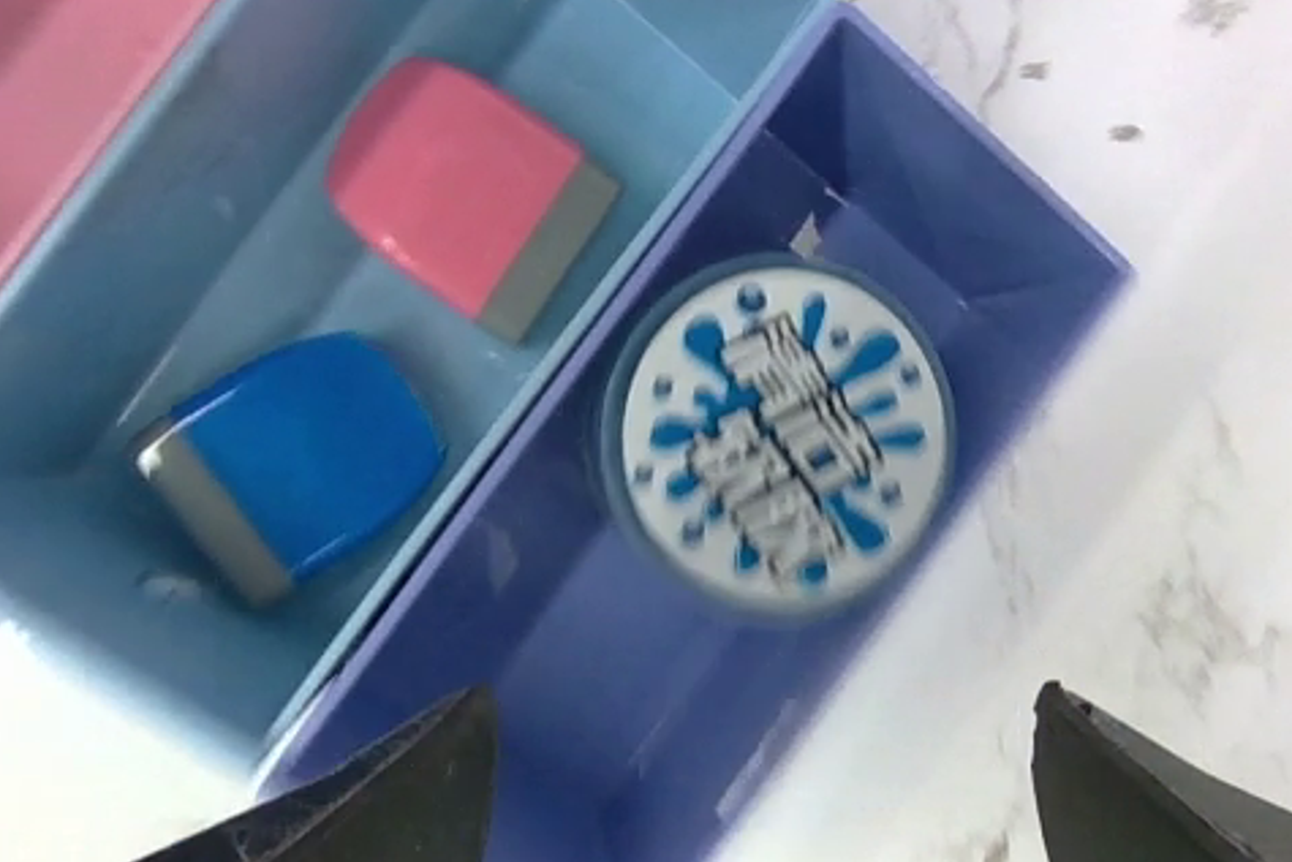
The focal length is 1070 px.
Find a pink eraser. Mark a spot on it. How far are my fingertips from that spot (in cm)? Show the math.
Where the fingertips would meet: pixel (762, 719), depth ~ 14.9 cm
Pink eraser: pixel (469, 164), depth ~ 21.7 cm
Forward = object depth - fingertip depth = 21.7 - 14.9 = 6.8 cm
Right of the fingertips ~ -6.1 cm
Down from the fingertips ~ -10.4 cm
Distance = sqrt(forward**2 + right**2 + down**2) = sqrt(6.8**2 + (-6.1)**2 + (-10.4)**2) = 13.8 cm
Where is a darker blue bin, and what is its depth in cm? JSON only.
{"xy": [567, 817], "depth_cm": 24.9}
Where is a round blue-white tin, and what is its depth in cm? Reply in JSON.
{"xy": [776, 431], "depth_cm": 18.7}
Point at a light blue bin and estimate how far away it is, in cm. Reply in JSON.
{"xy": [594, 25], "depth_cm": 23.9}
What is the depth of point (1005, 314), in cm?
24.1
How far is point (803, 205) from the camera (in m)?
0.252
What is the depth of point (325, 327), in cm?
23.6
